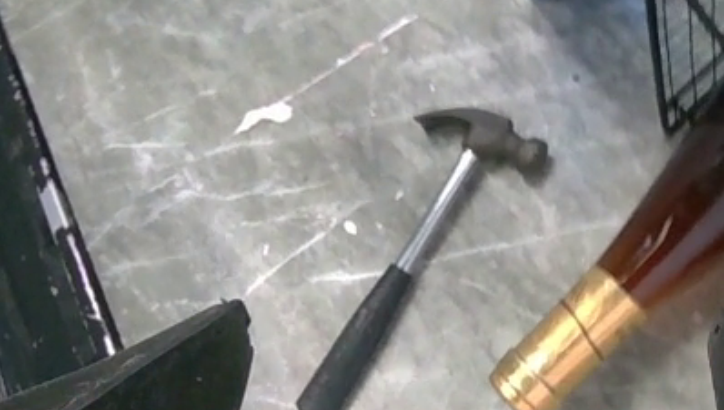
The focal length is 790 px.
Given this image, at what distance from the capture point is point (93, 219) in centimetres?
46.3

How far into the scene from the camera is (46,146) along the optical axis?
49.2cm

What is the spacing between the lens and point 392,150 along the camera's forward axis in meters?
0.41

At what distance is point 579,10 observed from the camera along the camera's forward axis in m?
0.39

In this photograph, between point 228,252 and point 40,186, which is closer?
point 228,252

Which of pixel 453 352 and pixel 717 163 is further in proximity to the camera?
pixel 453 352

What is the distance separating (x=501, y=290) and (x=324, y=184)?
0.11 m

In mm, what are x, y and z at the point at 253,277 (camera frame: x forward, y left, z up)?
(413, 52, -37)

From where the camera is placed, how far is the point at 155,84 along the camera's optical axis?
475 millimetres

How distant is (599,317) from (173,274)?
23.4cm

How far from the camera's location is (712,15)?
14.17 inches

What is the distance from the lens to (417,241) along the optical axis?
373 mm

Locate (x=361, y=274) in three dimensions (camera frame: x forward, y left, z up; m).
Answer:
(0.391, -0.001, -0.034)

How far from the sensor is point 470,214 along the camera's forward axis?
0.38 m

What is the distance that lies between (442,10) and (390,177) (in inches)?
3.75

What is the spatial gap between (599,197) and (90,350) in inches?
10.73

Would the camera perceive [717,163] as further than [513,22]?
No
